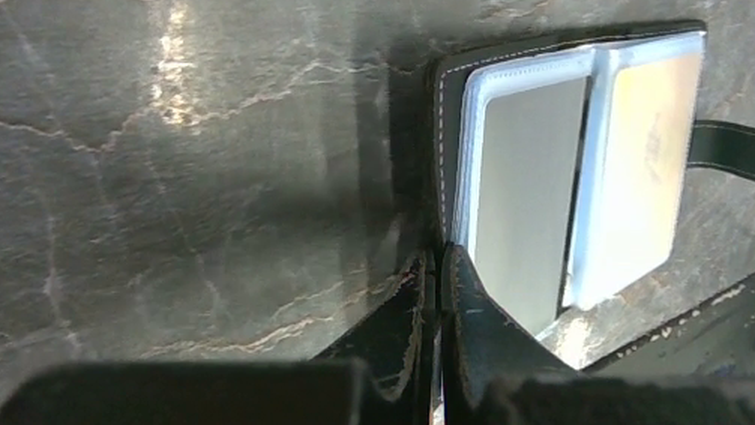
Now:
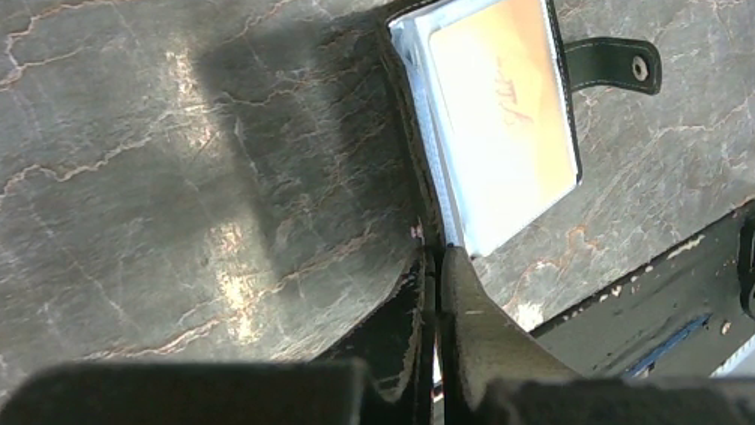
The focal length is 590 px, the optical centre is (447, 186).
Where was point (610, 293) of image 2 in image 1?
[660, 334]
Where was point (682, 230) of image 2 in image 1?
[728, 277]
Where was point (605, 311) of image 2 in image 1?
[653, 352]
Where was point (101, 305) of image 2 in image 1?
[197, 285]
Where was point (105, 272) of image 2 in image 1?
[210, 246]
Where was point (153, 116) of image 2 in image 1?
[300, 65]
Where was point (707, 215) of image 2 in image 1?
[750, 265]
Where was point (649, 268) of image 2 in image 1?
[696, 312]
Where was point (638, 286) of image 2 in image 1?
[684, 329]
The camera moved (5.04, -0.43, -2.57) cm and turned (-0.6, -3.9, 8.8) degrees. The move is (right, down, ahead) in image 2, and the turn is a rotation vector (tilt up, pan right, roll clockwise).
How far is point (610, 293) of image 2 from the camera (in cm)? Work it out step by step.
In image 1: (660, 334)
Lens distortion: small
Without the rotation = (660, 334) rotated by (0.6, 3.9, -8.8) degrees = (726, 293)
Parallax in x = 726 - 610 = 116 px
Pixels from centre = 726 - 447 = 279 px
Depth = (focal length * move right - pixels from centre * move ahead) / parallax = (590 * 5.04 - 279 * (-2.57)) / 116 = (2973.6 - (-717.03)) / 116 = 3690.63 / 116 = 31.8 cm
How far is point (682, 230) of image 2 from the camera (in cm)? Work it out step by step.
In image 1: (728, 277)
Lens distortion: small
Without the rotation = (728, 277) rotated by (0.6, 3.9, -8.8) degrees = (789, 225)
Parallax in x = 789 - 682 = 107 px
Pixels from centre = 789 - 447 = 342 px
Depth = (focal length * move right - pixels from centre * move ahead) / parallax = (590 * 5.04 - 342 * (-2.57)) / 107 = (2973.6 - (-878.94)) / 107 = 3852.54 / 107 = 36.0 cm
